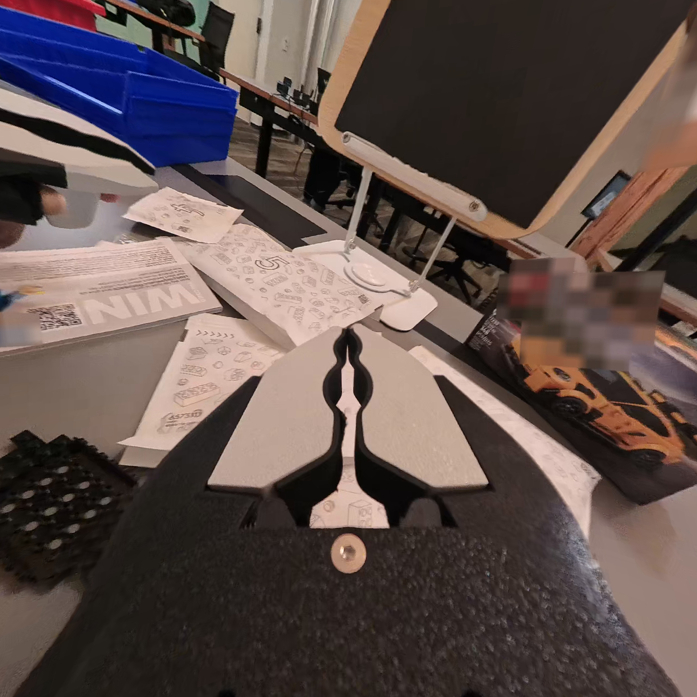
Q1. Depth to pixel 114,227, please.
A: 102 mm
B: 350 mm
C: 646 mm
D: 189 mm
A1. B

Q2. how about pixel 77,157, is it farther than 400 mm from the camera
A: No
B: Yes
A2. A

Q3. How far is pixel 444,463 away from pixel 271,417?
A: 31 mm
B: 46 mm
A3. B

Q4. I want to know how far pixel 271,417 is from the camera.
A: 80 mm
B: 120 mm
C: 177 mm
A4. A

Q5. From the viewpoint of this shot, is pixel 115,263 under 440 mm away?
A: No
B: Yes
A5. B

Q6. Depth comparison between pixel 292,645 and pixel 444,463: which is farther?
A: pixel 292,645
B: pixel 444,463
A6. B

Q7. Could you estimate how far pixel 166,217 is from the camera?
A: 373 mm
B: 198 mm
C: 56 mm
D: 105 mm
A7. A

